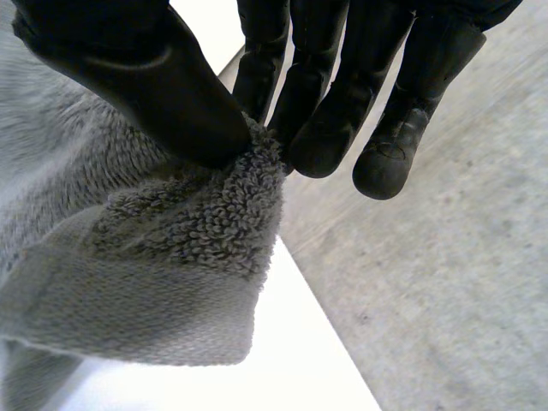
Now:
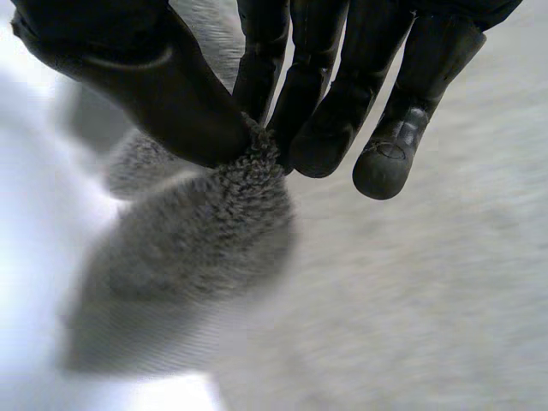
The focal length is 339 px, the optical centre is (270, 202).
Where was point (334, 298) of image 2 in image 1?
[468, 296]
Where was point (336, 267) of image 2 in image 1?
[468, 268]
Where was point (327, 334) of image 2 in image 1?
[463, 329]
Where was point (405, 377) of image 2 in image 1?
out of view
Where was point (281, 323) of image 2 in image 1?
[417, 318]
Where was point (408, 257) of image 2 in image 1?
[546, 256]
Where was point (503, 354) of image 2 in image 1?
out of view
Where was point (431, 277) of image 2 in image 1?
out of view
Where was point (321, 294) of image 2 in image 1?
[454, 292]
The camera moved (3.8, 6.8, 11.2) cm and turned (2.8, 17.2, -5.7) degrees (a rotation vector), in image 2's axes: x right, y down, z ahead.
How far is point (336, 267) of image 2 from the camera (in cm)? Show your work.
Same point in image 1: (468, 268)
Lens distortion: small
Corrected for the turn = (468, 268) rotated by (-2.8, -17.2, 5.7) degrees = (343, 290)
Shift in y = 290 − 267 = 23 px
Pixels from centre = 290 − 202 = 88 px
Depth = (focal length × move down − pixels from centre × move ahead) / shift = (339 × 6.8 − 88 × 11.2) / 23 = (2305.2 − 985.6) / 23 = 1319.6 / 23 = 57.4 cm
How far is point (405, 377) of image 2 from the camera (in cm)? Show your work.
Same point in image 1: out of view, so can't triangulate
Estimated depth ≈ 52.5 cm
